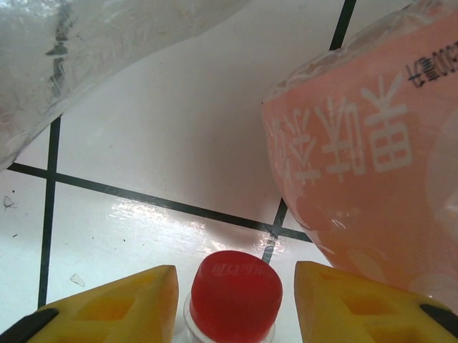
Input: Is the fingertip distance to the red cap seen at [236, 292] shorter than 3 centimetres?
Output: yes
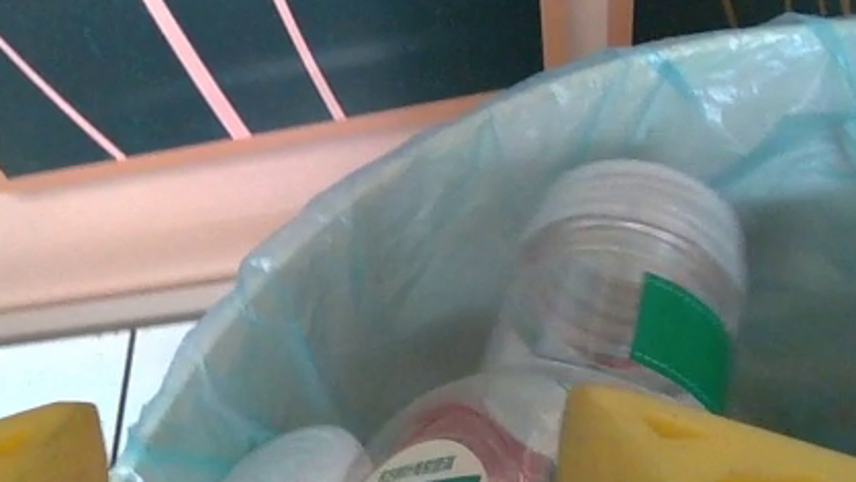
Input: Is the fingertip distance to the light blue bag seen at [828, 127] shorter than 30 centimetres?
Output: yes
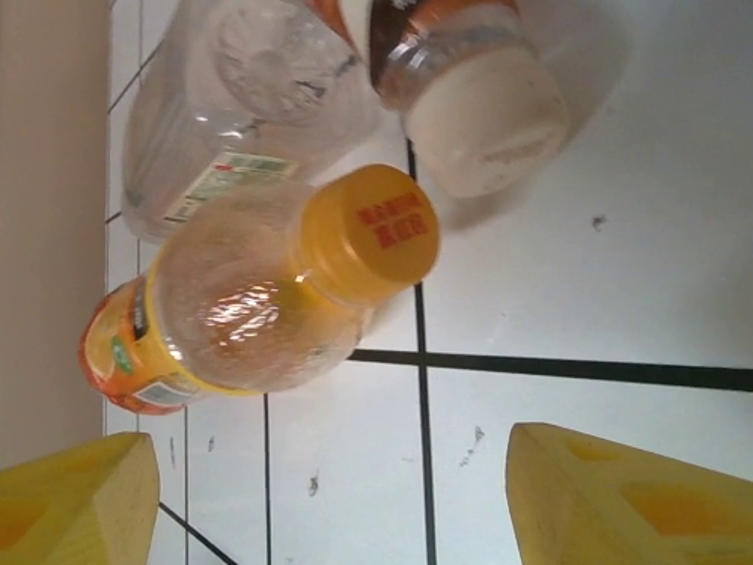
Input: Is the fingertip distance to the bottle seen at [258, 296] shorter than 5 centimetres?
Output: no
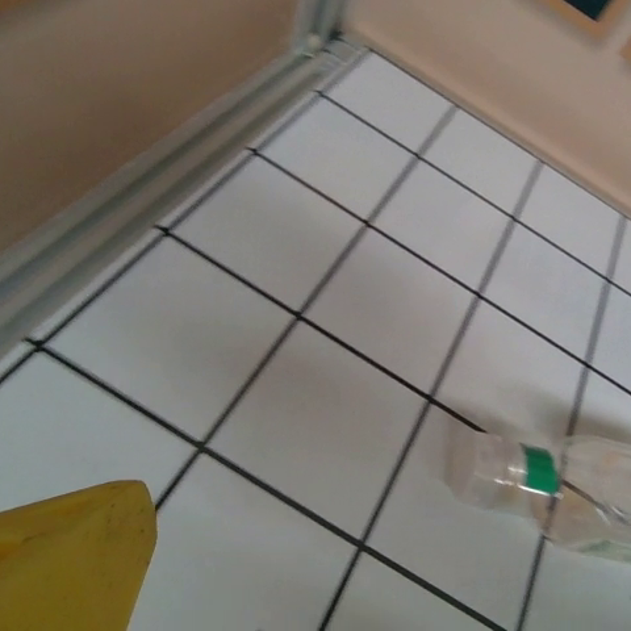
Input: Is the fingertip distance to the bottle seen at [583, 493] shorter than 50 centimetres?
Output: yes
